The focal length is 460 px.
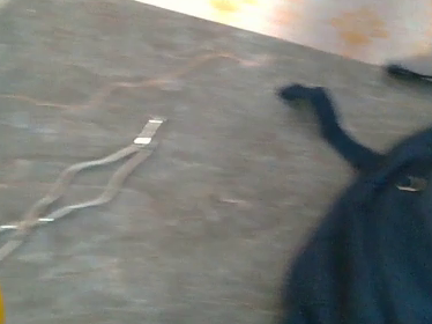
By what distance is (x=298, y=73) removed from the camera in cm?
46.0

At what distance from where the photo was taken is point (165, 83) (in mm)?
427

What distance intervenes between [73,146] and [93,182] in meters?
0.040

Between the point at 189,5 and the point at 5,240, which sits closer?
the point at 5,240

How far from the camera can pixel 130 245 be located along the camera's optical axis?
328 millimetres

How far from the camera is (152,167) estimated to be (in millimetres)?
370

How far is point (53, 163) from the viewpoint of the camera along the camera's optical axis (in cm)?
36.0

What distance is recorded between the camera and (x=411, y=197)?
0.284 metres

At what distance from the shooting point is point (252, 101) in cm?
42.8

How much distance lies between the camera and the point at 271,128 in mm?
412

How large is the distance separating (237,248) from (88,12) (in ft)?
0.995

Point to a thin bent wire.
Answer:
(72, 187)

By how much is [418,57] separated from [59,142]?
367 mm

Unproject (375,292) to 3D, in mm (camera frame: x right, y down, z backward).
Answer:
(91, 73, -263)

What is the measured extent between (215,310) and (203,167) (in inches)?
4.55

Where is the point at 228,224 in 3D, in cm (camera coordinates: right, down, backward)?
(0.9, 4.7, -34.9)

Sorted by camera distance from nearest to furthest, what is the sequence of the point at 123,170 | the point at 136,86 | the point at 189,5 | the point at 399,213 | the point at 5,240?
1. the point at 399,213
2. the point at 5,240
3. the point at 123,170
4. the point at 136,86
5. the point at 189,5

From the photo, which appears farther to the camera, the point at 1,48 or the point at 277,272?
the point at 1,48
